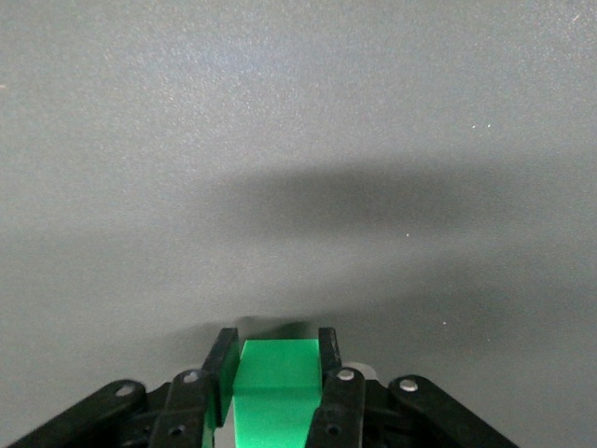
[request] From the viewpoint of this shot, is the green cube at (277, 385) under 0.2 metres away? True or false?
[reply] True.
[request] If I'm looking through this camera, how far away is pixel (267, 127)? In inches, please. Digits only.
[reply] 5.8
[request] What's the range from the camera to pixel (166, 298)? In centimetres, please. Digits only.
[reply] 16.4
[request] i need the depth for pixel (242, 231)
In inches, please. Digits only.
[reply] 6.2
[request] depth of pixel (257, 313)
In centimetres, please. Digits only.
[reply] 16.5
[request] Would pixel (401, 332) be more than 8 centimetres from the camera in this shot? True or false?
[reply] True.
